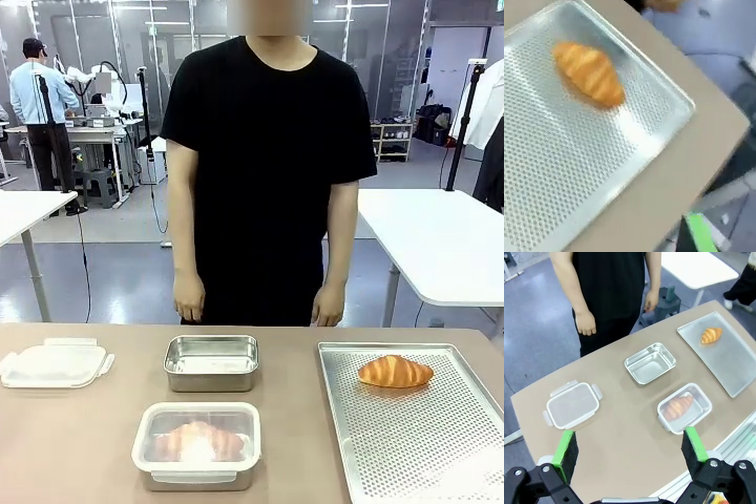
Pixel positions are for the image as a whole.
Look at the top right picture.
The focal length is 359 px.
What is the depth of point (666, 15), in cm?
201.5
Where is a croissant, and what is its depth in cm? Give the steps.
Location: (590, 72)
Edges: (559, 42), (621, 104)
Size in the image = sqrt((621 - 559)**2 + (104 - 42)**2) = 88 px
Real size ~ 13.9 cm
Distance = focal length * real size / size in the image = 359 * 13.9 / 88 = 56.7 cm
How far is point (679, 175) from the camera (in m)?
0.55
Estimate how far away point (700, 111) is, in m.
0.61
